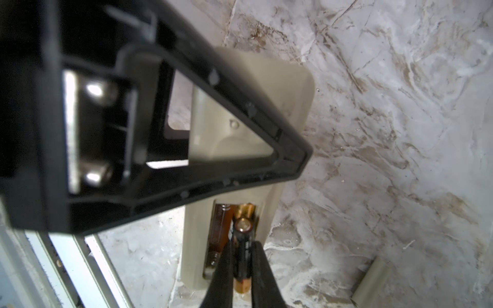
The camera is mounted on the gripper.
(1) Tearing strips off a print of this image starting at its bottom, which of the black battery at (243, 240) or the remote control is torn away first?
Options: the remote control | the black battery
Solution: the black battery
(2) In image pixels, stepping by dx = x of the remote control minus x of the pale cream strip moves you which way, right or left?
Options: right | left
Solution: left
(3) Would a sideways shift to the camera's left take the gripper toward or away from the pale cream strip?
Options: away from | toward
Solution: away from
